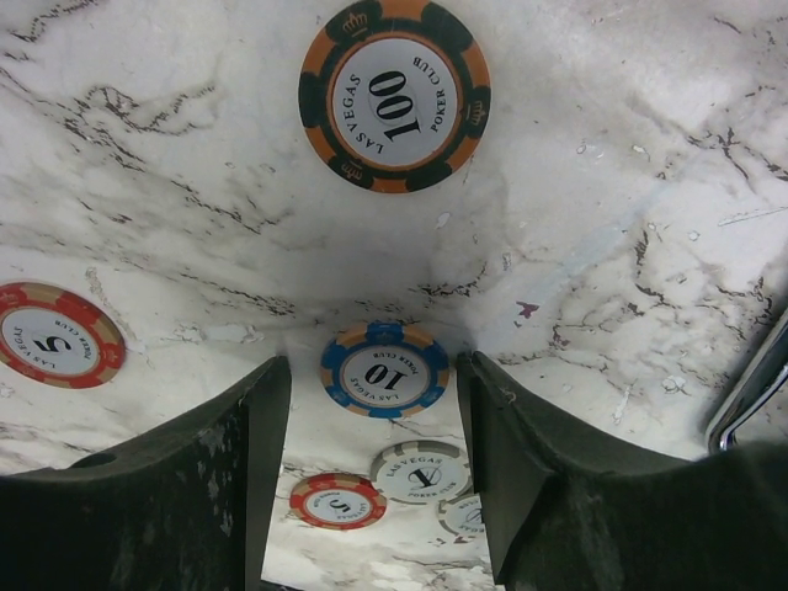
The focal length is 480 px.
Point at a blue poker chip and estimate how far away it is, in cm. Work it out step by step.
Pixel: (382, 369)
Edges: (321, 370), (448, 370)
Apparent span = 448 − 321 = 127 px
True span ≈ 4.0 cm
Distance from the camera = focal length × true span ÷ apparent span = 480 × 4.0 ÷ 127 = 15.1 cm
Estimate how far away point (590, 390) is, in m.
0.160
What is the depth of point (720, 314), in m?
0.139
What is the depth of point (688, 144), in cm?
10.8
